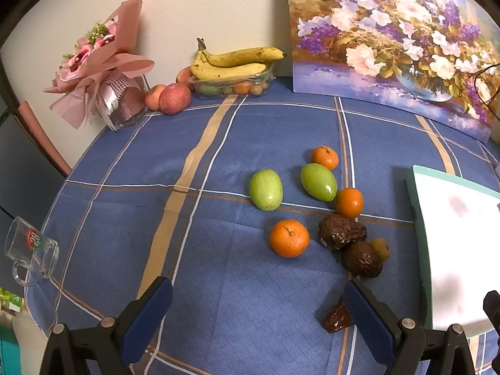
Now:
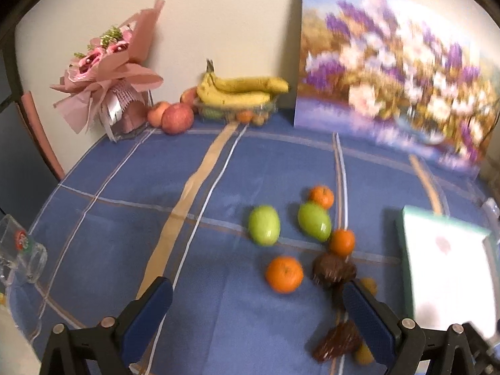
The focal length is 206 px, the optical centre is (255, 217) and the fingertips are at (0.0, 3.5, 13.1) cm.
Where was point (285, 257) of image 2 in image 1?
[288, 221]
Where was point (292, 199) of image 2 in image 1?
[294, 162]
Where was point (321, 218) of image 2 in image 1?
[326, 178]
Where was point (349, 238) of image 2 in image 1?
[356, 197]
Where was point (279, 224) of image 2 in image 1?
[281, 187]
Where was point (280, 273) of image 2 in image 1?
[284, 237]
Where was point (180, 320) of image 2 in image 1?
[185, 295]
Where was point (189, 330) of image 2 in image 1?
[194, 304]
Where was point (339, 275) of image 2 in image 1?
[347, 236]
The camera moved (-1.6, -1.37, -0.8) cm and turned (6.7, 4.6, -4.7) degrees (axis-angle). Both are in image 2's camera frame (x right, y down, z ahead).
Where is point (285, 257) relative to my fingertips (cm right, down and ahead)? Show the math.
In image 1: (288, 221)
Lens distortion: small
Without the rotation = (288, 221) rotated by (-6.7, -4.6, 4.7) degrees = (270, 247)
Shift in x = 270 − 285 = -15 px
Pixels from centre = 270 − 255 = 15 px
Depth = (focal length × move right − pixels from centre × move ahead) / shift = (206 × (-1.6) − 15 × (-0.8)) / (-15) = (-329.6 − (-12)) / (-15) = -317.6 / (-15) = 21.2 cm
Right of the camera = (x − centre x) × depth / focal length = (285 − 255) × 21.2 / 206 = 3.1 cm
Down from the camera = (y − centre y) × depth / focal length = (257 − 217) × 21.2 / 206 = 4.1 cm
Offset = (right, down, depth) − fingertips = (3.1, 4.1, 21.2) − (0.0, 3.5, 13.1) = (3.1, 0.6, 8.1) cm
Would closing now pinch that exact spot? no
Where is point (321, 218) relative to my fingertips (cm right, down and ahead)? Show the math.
In image 1: (326, 178)
Lens distortion: small
Without the rotation = (326, 178) rotated by (-6.7, -4.6, 4.7) degrees = (309, 208)
Shift in x = 309 − 321 = -12 px
Pixels from centre = 309 − 255 = 54 px
Depth = (focal length × move right − pixels from centre × move ahead) / shift = (206 × (-1.6) − 54 × (-0.8)) / (-12) = (-329.6 − (-43.2)) / (-12) = -286.4 / (-12) = 23.9 cm
Right of the camera ≈ 8.0 cm
Down from the camera ≈ 0.1 cm
Offset = (right, down, depth) − fingertips = (8.0, 0.1, 23.9) − (0.0, 3.5, 13.1) = (8.0, -3.4, 10.8) cm
Would closing now pinch that exact spot? no
